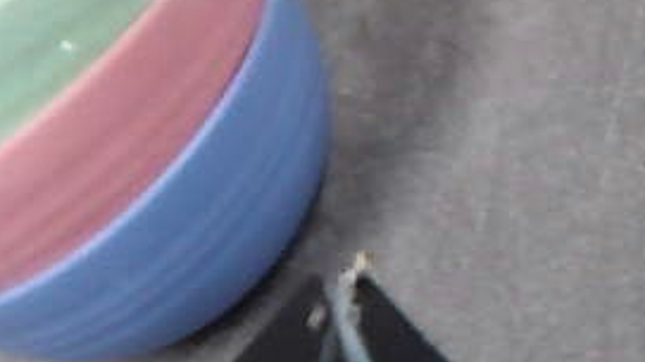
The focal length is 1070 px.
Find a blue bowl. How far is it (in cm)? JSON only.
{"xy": [165, 244], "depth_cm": 26.2}
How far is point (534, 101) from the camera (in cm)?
31.1
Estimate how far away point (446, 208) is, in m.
0.302
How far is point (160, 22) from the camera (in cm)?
25.1
